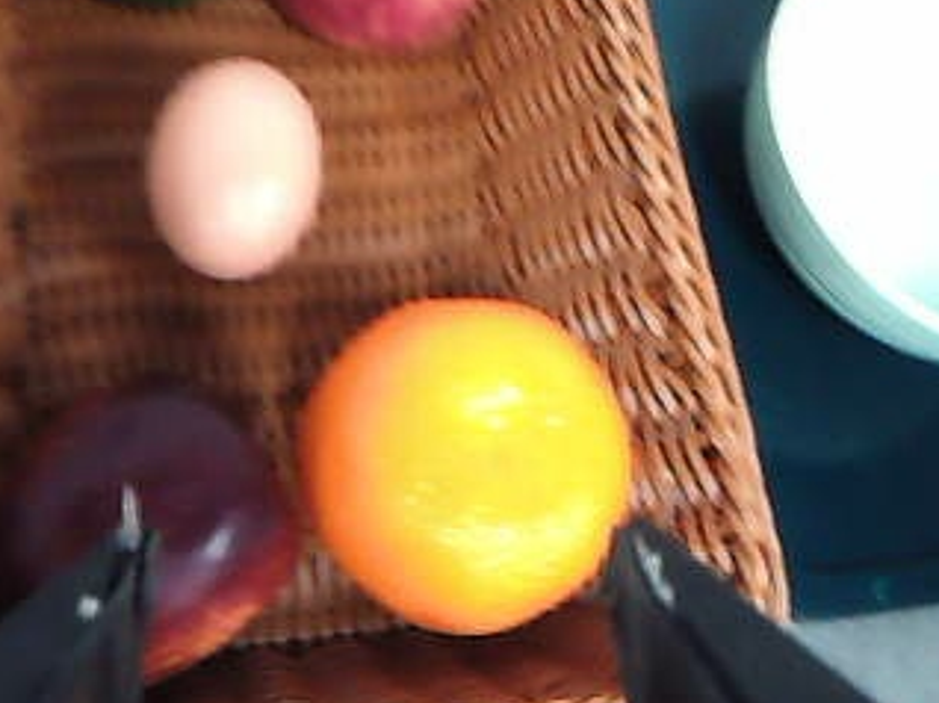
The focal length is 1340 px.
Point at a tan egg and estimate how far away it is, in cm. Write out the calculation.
Pixel: (234, 155)
Edges: (233, 60), (233, 279)
Apparent size = 279 - 60 = 219 px
Real size ~ 5.7 cm
Depth = focal length * real size / apparent size = 1340 * 5.7 / 219 = 34.9 cm
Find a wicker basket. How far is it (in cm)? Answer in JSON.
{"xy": [506, 163], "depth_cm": 38.1}
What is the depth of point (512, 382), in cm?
30.0
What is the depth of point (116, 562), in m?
0.117
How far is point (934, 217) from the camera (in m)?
0.423
